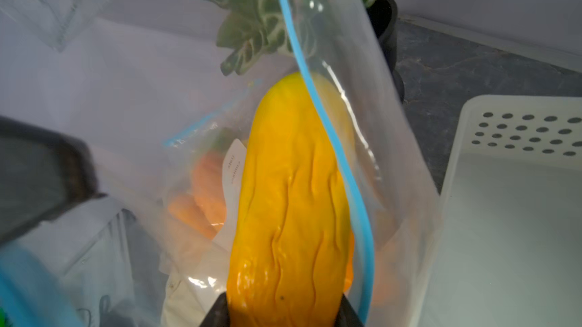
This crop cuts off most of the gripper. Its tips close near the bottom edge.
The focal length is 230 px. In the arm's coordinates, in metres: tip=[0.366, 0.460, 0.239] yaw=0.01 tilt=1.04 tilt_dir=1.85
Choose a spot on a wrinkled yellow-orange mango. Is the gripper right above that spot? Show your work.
Wrinkled yellow-orange mango: pixel (291, 192)
Where the gripper would land: (278, 308)
Gap right in the picture ≈ 0.017 m
Gap up in the picture ≈ 0.036 m
Picture right, in the arm's axes = (cos(yaw), sin(yaw)) = (cos(0.01), sin(0.01)) = (1.000, 0.010)
Picture up, in the arm's axes = (-sin(yaw), cos(yaw)) = (-0.010, 1.000)
Move = gap right * picture right + gap up * picture up = 0.017 * (1.000, 0.010) + 0.036 * (-0.010, 1.000) = (0.017, 0.036) m
New position = tip + move = (0.366, 0.460) + (0.017, 0.036) = (0.383, 0.496) m
Distance to move = sqrt(0.017^2 + 0.036^2) = 0.040 m
Lined up (within 0.02 m)? 0.040 >= 0.02, so no
